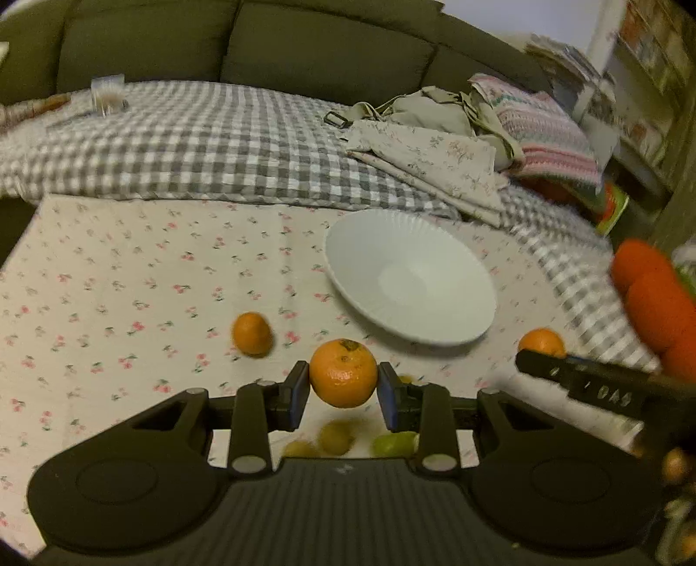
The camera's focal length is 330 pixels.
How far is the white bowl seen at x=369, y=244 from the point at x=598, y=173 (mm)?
Best guess: 696 mm.
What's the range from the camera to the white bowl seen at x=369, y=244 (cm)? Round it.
I'd say 40 cm.
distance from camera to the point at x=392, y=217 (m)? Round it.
0.43 m from the camera.
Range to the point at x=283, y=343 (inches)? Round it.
About 12 in.
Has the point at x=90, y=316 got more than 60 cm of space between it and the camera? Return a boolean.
False
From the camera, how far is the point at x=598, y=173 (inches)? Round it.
Its depth is about 24 in.
